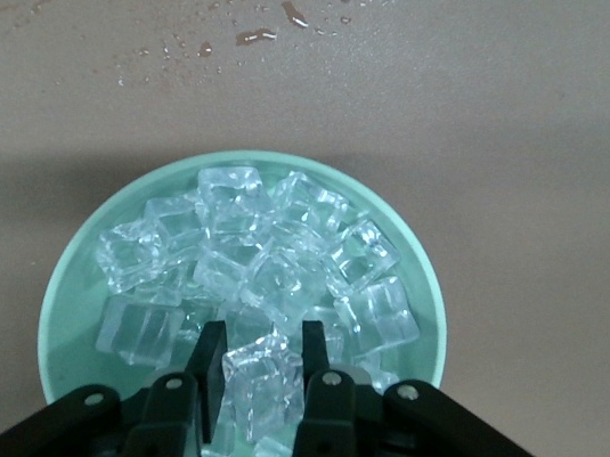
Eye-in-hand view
Question: Confirm or deny: the ice cube at (138, 332) is wider than 40 millimetres. Write 1 for yes and 0 for no.
Answer: 0

